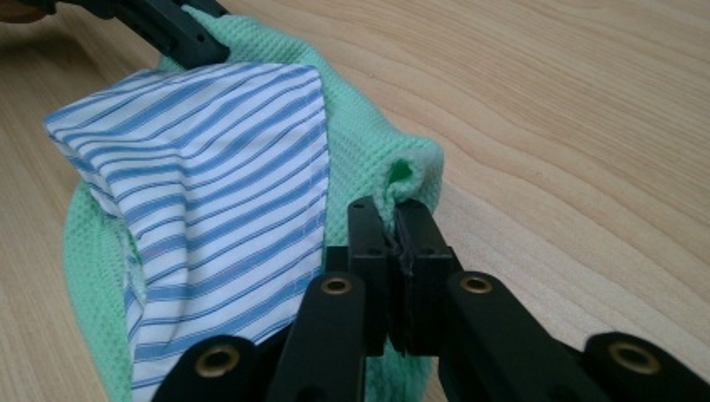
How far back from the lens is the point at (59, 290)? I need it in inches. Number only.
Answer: 5.4
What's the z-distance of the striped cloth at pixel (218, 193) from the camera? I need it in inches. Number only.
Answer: 5.1
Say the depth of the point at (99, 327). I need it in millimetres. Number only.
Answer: 113
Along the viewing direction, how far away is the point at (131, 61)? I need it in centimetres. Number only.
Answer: 20.3
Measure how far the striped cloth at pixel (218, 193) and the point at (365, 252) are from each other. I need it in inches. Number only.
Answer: 2.9
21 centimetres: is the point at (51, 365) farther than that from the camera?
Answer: no
